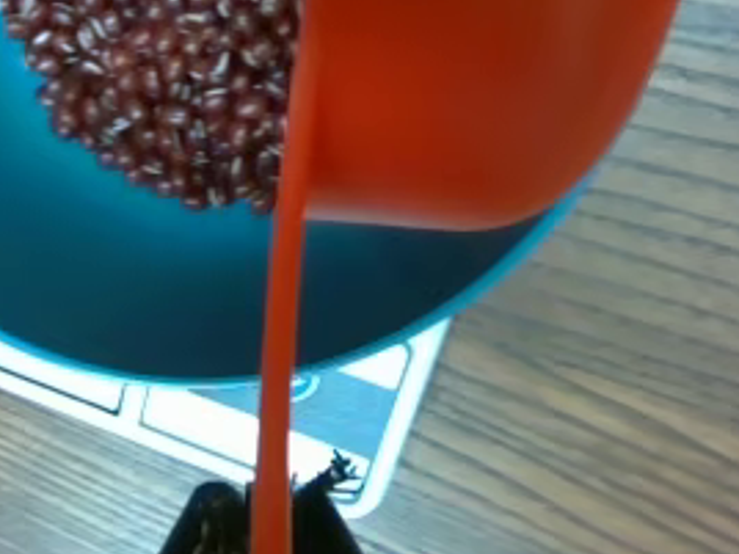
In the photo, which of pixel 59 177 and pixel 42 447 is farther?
pixel 42 447

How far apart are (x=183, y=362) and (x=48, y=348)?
25 mm

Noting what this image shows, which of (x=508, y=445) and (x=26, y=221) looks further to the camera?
(x=508, y=445)

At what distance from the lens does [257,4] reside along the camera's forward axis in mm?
183

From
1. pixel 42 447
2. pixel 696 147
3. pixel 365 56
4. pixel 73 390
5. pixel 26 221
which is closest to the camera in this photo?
pixel 365 56

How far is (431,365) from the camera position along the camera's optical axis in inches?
9.47

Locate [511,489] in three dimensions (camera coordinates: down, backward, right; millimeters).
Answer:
(60, -268, 40)

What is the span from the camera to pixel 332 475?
0.256m

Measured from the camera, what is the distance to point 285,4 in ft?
0.599

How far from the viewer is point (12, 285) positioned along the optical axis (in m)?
0.171

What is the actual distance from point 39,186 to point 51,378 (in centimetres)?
8.5

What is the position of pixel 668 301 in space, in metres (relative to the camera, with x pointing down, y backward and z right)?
(0.006, -0.249, 0.079)

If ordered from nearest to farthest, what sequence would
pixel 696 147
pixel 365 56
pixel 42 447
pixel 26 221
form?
pixel 365 56
pixel 26 221
pixel 696 147
pixel 42 447

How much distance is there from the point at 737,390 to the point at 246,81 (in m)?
0.157

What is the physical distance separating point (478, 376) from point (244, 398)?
0.066 m

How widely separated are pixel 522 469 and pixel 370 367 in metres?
0.059

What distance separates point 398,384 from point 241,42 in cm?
10.2

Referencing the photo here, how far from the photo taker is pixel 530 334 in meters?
0.256

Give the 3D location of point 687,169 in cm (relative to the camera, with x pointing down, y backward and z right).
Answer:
(-2.8, -24.0, 8.2)

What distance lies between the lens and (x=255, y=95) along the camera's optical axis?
0.191 metres

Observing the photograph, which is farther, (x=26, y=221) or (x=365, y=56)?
(x=26, y=221)

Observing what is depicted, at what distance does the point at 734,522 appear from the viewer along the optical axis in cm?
26.3

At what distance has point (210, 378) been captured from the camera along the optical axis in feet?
0.511
